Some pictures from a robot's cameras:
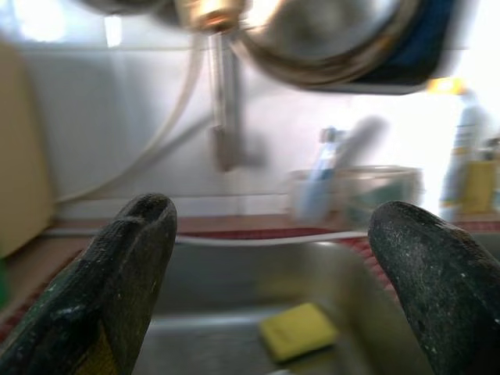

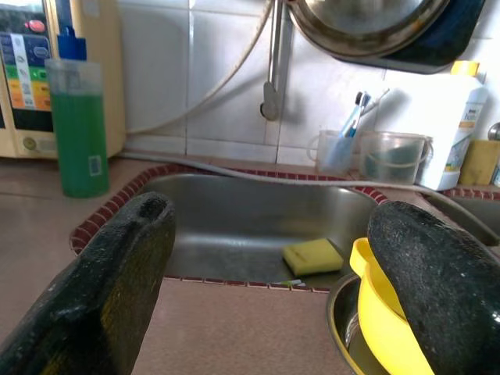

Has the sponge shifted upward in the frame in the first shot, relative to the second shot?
no
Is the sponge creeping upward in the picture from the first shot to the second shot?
yes
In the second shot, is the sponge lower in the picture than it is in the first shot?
no
